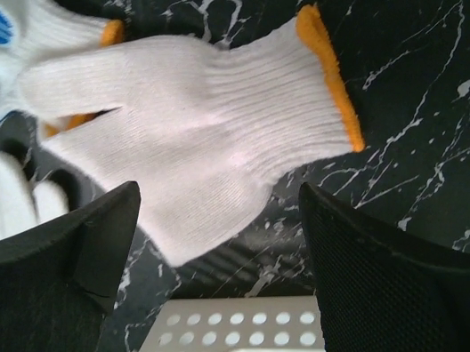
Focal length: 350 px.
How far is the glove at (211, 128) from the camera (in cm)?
18.8
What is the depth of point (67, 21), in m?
0.185
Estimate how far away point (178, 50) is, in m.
0.179
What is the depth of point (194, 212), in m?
0.197
